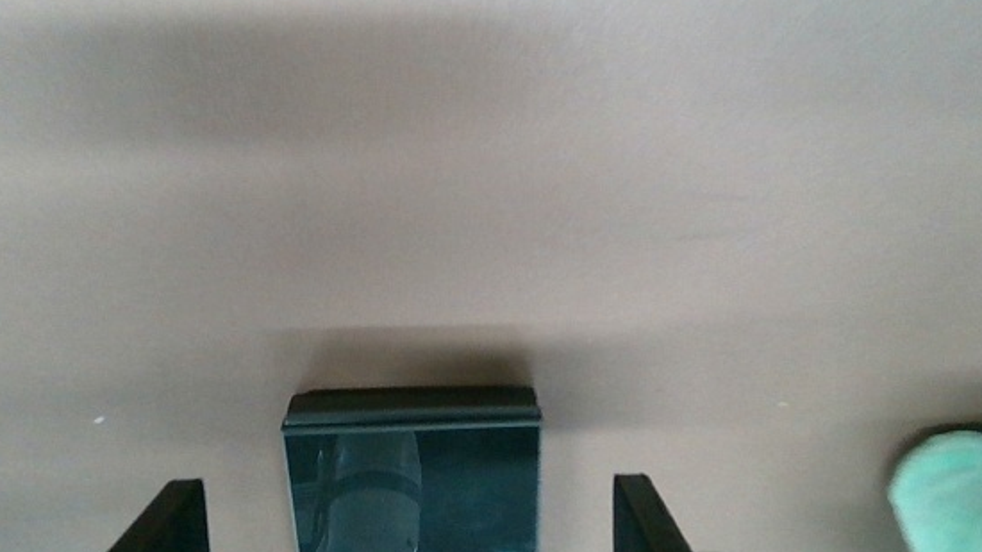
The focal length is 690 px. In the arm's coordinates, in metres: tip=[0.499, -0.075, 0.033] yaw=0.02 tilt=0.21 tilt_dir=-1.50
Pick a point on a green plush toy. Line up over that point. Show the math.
Green plush toy: at (961, 538)
Where the gripper would land: (413, 437)
Gap right in the image ≈ 0.146 m
Gap up in the image ≈ -0.026 m
Image right, in the arm's axes = (cos(yaw), sin(yaw)) = (cos(0.02), sin(0.02)) = (1.000, 0.020)
Image up, in the arm's axes = (-sin(yaw), cos(yaw)) = (-0.020, 1.000)
Move = gap right * image right + gap up * image up = 0.146 * (1.000, 0.020) + (-0.026) * (-0.020, 1.000) = (0.147, -0.023) m
New position = tip + move = (0.499, -0.075) + (0.147, -0.023) = (0.646, -0.098) m
Distance to move = sqrt(0.147^2 + (-0.023)^2) = 0.149 m
Lined up already (within 0.02 m)? 0.149 >= 0.02, so no
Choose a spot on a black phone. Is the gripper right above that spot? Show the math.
Black phone: at (413, 511)
Where the gripper would land: (413, 437)
Gap right in the image ≈ 0.000 m
Gap up in the image ≈ -0.024 m
Image right, in the arm's axes = (cos(yaw), sin(yaw)) = (cos(0.02), sin(0.02)) = (1.000, 0.020)
Image up, in the arm's axes = (-sin(yaw), cos(yaw)) = (-0.020, 1.000)
Move = gap right * image right + gap up * image up = 0.000 * (1.000, 0.020) + (-0.024) * (-0.020, 1.000) = (0.000, -0.024) m
New position = tip + move = (0.499, -0.075) + (0.000, -0.024) = (0.499, -0.099) m
Distance to move = sqrt(0.000^2 + (-0.024)^2) = 0.024 m
Lined up (within 0.02 m)? 0.024 >= 0.02, so no
